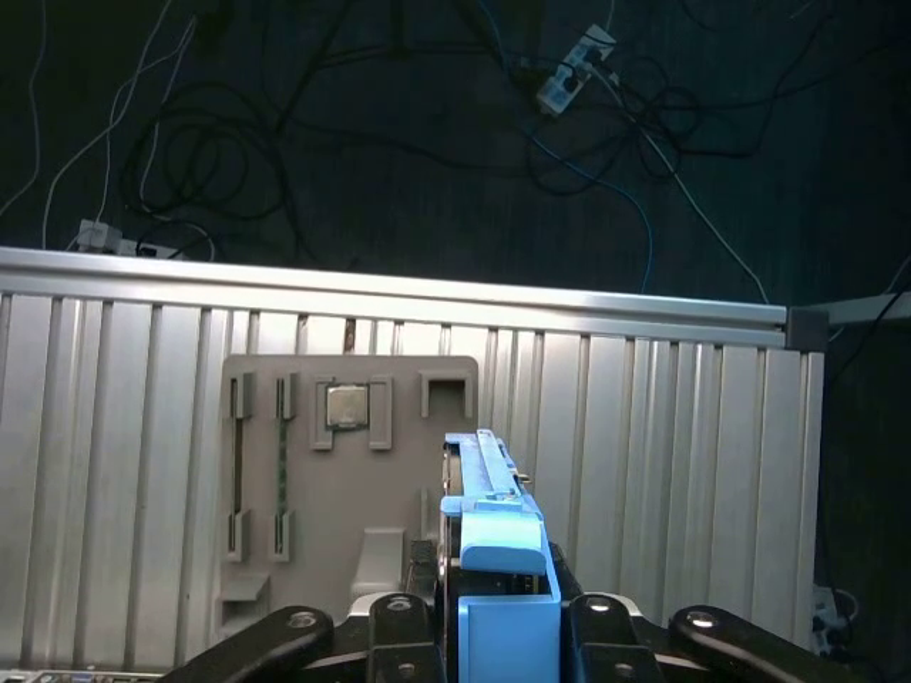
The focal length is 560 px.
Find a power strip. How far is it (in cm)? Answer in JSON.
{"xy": [592, 49], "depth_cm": 134.3}
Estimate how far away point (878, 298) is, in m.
1.12
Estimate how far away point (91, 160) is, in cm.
128.3
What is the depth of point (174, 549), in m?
0.46
